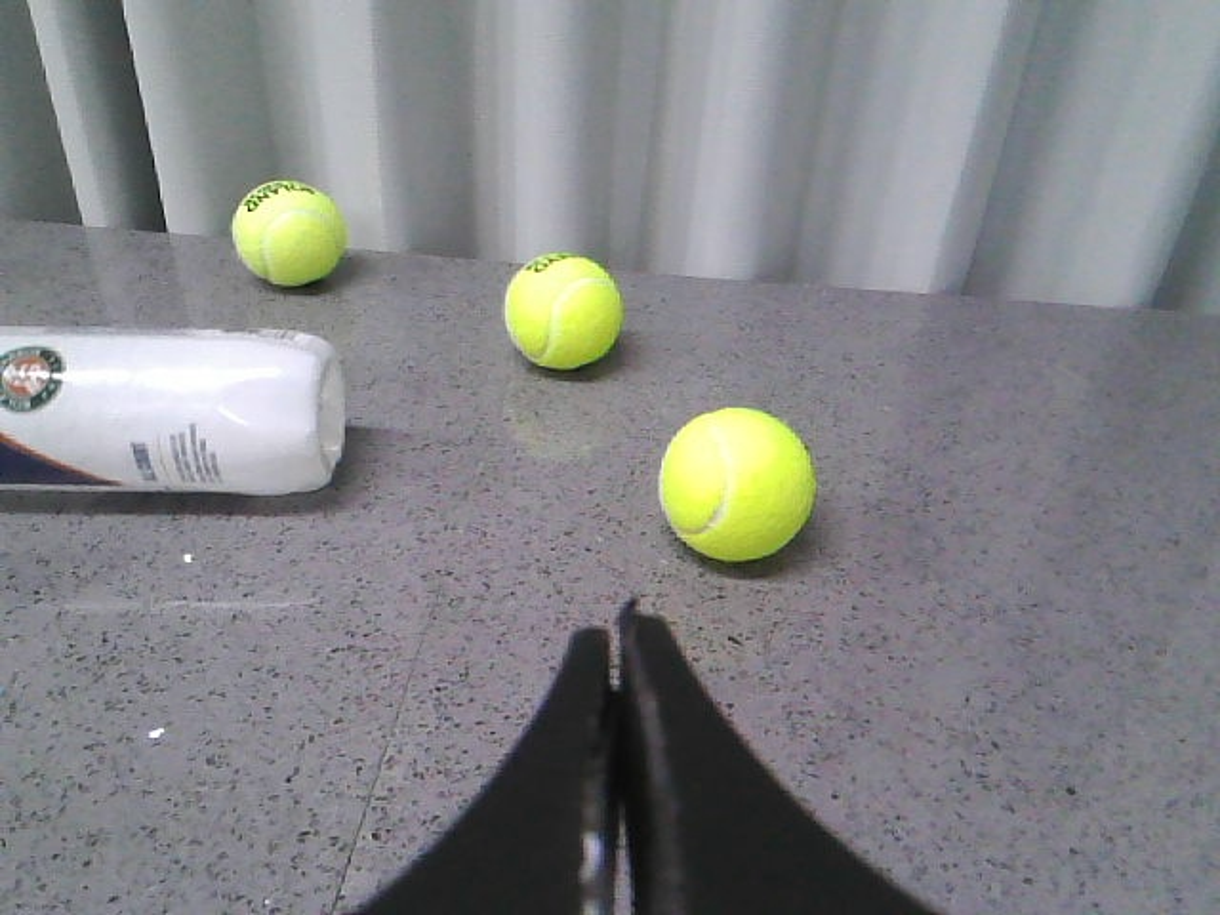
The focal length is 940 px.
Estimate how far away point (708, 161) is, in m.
0.644
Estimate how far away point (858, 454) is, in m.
0.492
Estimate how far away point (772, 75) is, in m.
0.604
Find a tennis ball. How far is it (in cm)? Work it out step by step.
Pixel: (738, 477)
Opposite edges: (658, 485), (814, 485)
Size in pixels = 814 - 658 = 156 px
Actual size: about 6.6 cm
Distance = focal length * actual size / size in pixels = 940 * 6.6 / 156 = 39.8 cm
